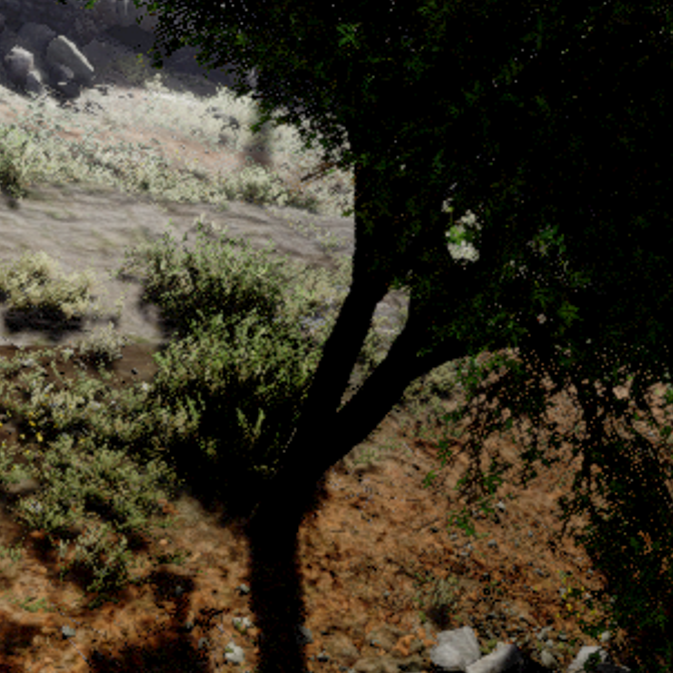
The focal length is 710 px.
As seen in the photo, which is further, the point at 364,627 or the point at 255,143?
the point at 255,143

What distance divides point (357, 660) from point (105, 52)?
15.3 meters

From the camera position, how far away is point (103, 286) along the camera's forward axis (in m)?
7.58

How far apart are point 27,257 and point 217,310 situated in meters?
1.78

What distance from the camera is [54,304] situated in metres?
7.05

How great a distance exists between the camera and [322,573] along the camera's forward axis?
5.23 meters

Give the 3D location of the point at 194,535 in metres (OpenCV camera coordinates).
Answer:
(-0.98, 1.44, 5.18)

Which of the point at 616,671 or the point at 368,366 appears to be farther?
the point at 368,366

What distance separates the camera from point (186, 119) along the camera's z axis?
45.8 feet

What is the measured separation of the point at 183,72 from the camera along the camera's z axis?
1749cm

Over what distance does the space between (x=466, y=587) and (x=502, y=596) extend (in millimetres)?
386

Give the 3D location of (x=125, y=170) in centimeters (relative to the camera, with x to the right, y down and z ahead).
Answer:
(-293, -233, 1105)

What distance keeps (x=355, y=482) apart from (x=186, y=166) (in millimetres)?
7592

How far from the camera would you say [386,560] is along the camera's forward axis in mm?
5564

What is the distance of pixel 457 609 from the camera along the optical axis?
17.5 ft

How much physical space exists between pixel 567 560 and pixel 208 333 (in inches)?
159

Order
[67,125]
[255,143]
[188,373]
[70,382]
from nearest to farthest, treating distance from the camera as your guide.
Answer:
[70,382] < [188,373] < [67,125] < [255,143]

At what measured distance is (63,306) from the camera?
6958mm

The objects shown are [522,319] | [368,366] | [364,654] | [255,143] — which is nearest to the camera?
[522,319]

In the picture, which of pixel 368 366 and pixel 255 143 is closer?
pixel 368 366

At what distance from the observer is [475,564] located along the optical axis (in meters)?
5.84

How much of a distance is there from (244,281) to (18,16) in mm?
9336

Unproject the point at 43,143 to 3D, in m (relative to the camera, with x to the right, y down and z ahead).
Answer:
(-3.86, -2.55, 10.61)
